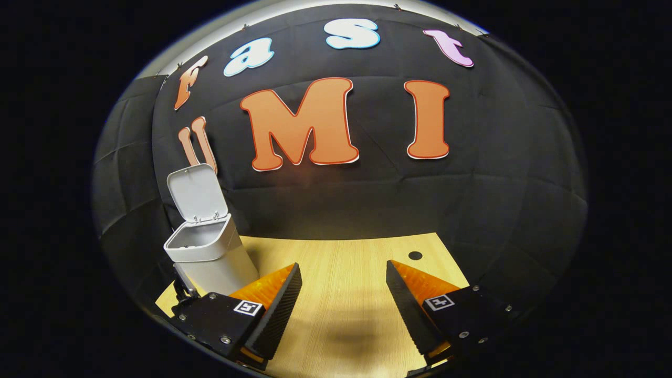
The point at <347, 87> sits thirty-eight centimetres from the camera.
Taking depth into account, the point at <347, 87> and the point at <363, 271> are sixty-four centimetres apart.
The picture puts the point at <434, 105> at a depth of thirty-seven centimetres.
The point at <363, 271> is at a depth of fifty centimetres.
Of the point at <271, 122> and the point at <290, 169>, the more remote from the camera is the point at <290, 169>.
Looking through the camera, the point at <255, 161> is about fifty-one centimetres away.
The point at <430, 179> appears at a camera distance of forty-nine centimetres.
